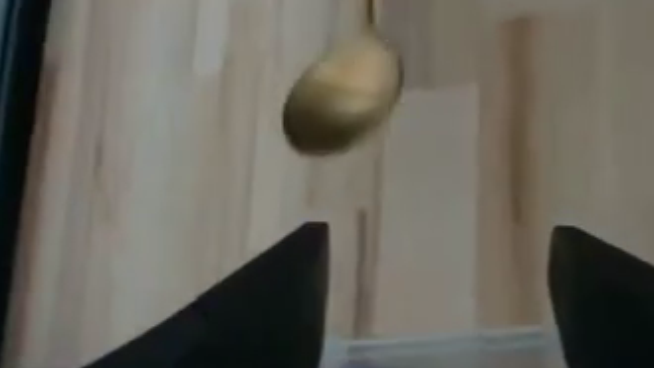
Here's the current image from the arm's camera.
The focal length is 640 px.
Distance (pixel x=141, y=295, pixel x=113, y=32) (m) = 0.156
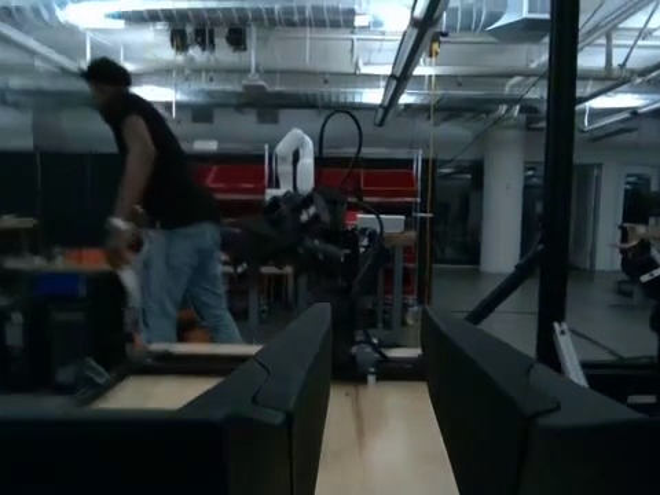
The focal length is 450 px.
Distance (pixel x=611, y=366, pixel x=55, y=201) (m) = 4.334
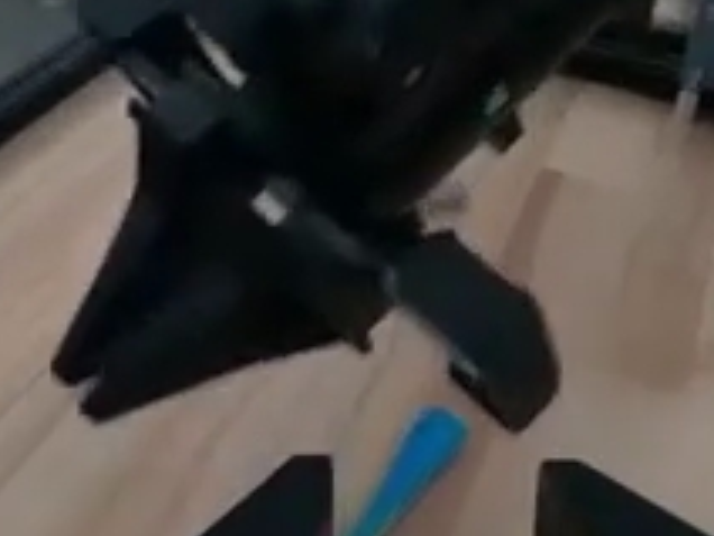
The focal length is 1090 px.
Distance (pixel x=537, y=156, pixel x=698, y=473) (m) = 0.231
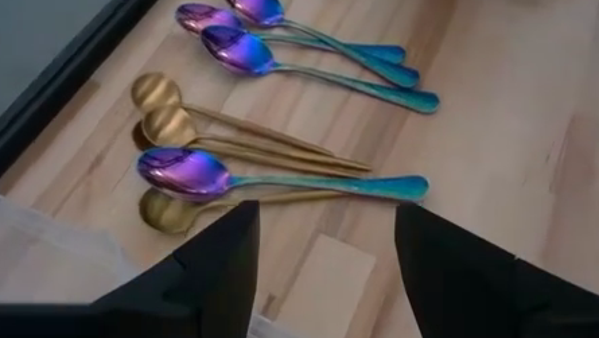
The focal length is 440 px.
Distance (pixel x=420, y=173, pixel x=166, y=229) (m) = 0.184
